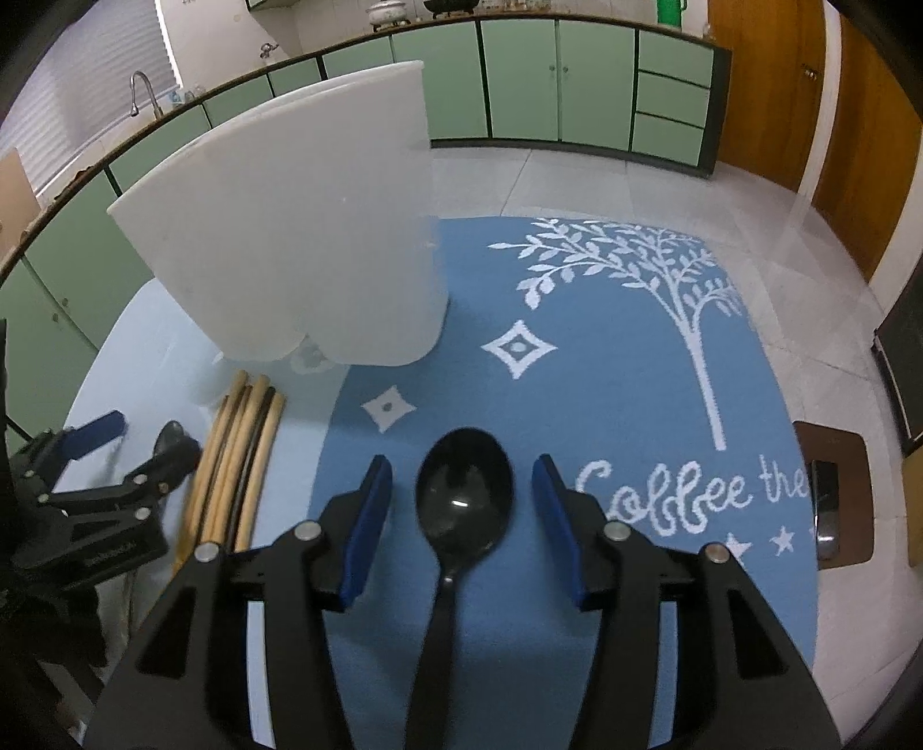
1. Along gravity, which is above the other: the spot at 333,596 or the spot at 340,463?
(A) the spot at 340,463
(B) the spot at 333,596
B
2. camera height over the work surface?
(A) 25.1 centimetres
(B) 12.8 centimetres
B
